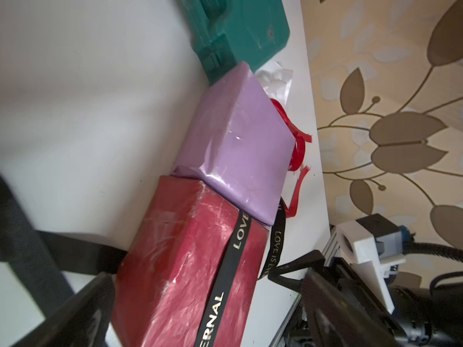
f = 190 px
The forward distance from the fingertips along the gripper's pointing direction to the dark red box near (167,270) is 1.6 inches.
The forward distance from the fingertips along the gripper's pointing direction to the lilac box near (237,148) is 5.1 inches.
I need to move sideways to line up with the dark red box near (167,270), and the move is 1.3 inches left.
To line the gripper up with the lilac box near (237,148), it needs to move 1.2 inches right.
